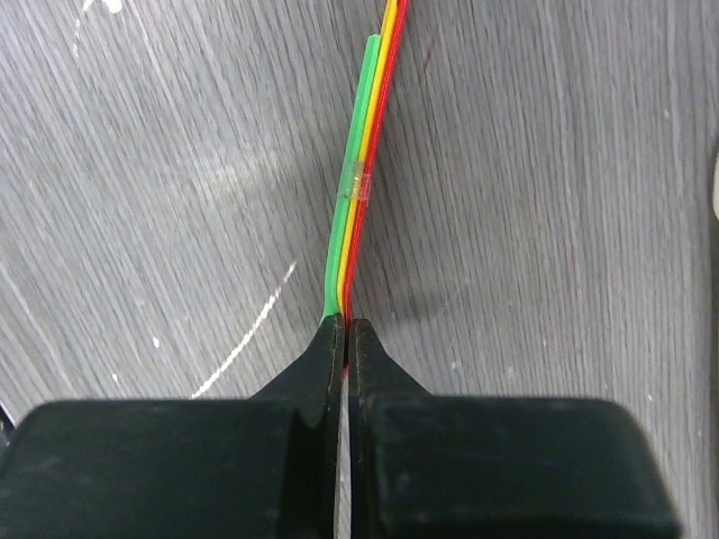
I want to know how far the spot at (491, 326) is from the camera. 16.6cm
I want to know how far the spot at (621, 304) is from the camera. 16.6cm
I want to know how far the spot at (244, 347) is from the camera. 16.5cm
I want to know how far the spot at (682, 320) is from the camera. 16.9cm
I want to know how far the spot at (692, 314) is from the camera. 16.8cm
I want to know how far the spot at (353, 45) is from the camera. 13.2cm
